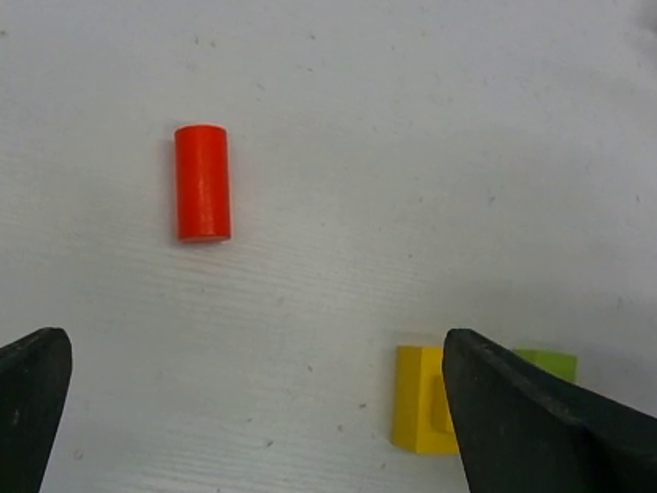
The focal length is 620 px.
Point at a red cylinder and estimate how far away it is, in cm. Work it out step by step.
Pixel: (201, 182)
Edge pixels: (200, 125), (203, 241)
Size in pixels = √((203 - 200)² + (241 - 125)²) = 116 px
True size ≈ 5.2 cm
Distance from the camera = focal length · true size / size in pixels = 620 · 5.2 / 116 = 27.8 cm
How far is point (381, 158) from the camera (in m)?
0.32
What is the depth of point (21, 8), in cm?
27.7
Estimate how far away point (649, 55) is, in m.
0.38
